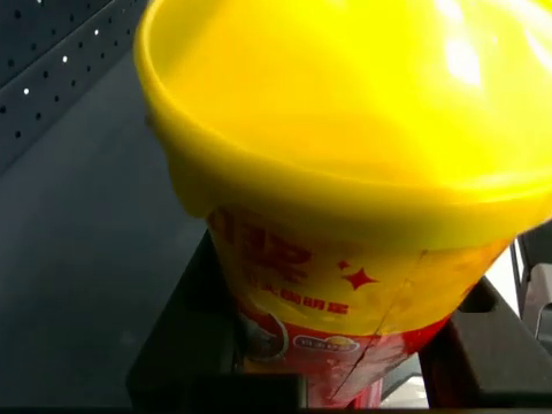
[request] How far does the camera sit from the surface at (120,64)? Report lengths in millimeters.
[reply] 408 mm
[request] Estimate how far from the lens the surface at (121,242) is. Report lengths in millimeters.
[reply] 268 mm
[request] What's the distance to the surface at (136,211) from the camera position? Report lengths in millimeters.
[reply] 285 mm
[request] What's the distance from my viewpoint to the surface at (8,37)? Report lengths in millimeters.
[reply] 294 mm
[request] In this image, is the surface at (524,304) over 730 mm away from the camera?
[reply] No
[request] As seen in the photo, which lies farther from the camera: the surface at (69,345) or the surface at (16,61)?
[reply] The surface at (16,61)
[request] Find the distance between the surface at (524,304) and the surface at (8,37). Report lengths in millimeters.
[reply] 555 mm
